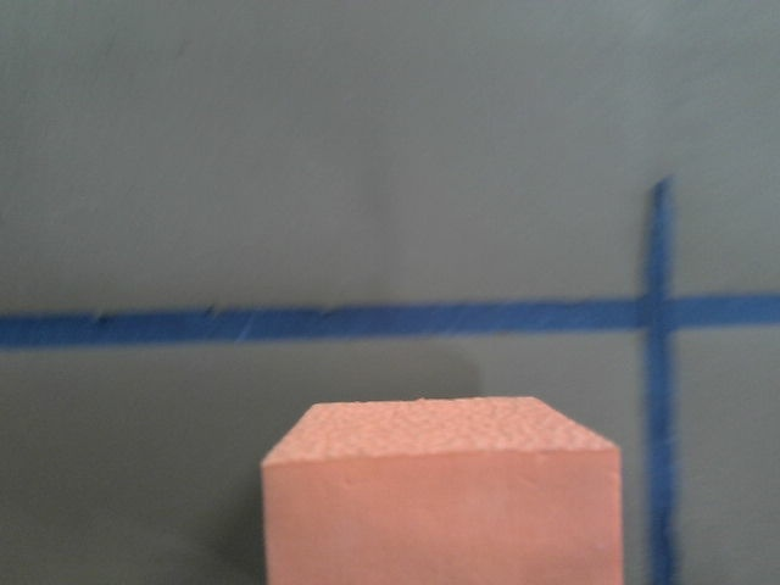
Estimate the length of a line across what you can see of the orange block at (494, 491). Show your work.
Real size ≈ 6.0 cm
Opposite edges: (265, 491), (619, 491)
Size in the image = 619 - 265 = 354 px
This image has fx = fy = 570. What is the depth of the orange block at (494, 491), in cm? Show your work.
Distance = focal length × real size / size in the image = 570 × 6.0 / 354 = 9.7 cm
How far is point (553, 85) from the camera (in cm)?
16.9
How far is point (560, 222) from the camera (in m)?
0.167
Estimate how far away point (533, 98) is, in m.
0.168
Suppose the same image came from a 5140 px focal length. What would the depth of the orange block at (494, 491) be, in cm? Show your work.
Distance = focal length × real size / size in the image = 5140 × 6.0 / 354 = 87.1 cm
